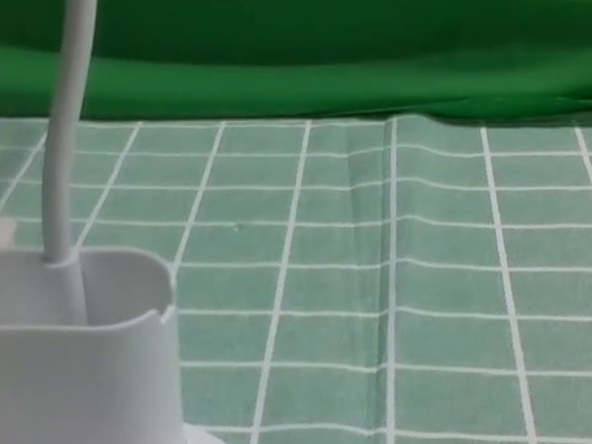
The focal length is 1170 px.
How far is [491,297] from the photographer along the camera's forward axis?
0.489 meters

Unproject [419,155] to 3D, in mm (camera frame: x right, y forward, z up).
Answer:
(64, 615, 34)

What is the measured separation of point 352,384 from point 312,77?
27.9 cm

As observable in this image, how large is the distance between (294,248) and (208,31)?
0.193 m

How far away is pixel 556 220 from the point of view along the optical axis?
54.7cm

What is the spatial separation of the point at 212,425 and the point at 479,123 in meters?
0.295

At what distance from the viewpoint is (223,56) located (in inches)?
26.65

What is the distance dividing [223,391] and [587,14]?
0.339m

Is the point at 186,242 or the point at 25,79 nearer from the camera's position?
the point at 186,242

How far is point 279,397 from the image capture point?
428 mm

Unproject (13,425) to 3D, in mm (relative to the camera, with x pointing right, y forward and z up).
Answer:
(-80, 330, -58)

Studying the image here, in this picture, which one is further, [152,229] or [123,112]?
[123,112]

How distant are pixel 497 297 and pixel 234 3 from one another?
0.261m

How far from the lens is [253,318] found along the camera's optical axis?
1.564 ft

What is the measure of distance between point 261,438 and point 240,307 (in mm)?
88

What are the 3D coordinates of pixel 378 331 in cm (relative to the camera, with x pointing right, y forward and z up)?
(3.3, 46.7, -4.4)

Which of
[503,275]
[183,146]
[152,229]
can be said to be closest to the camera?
[503,275]

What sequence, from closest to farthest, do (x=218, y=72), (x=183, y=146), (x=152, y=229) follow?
(x=152, y=229) → (x=183, y=146) → (x=218, y=72)

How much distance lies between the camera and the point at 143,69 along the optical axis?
2.227ft

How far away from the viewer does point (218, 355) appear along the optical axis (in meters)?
0.454

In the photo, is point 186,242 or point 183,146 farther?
point 183,146

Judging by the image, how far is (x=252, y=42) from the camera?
0.672 metres

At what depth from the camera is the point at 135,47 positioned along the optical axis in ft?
2.223
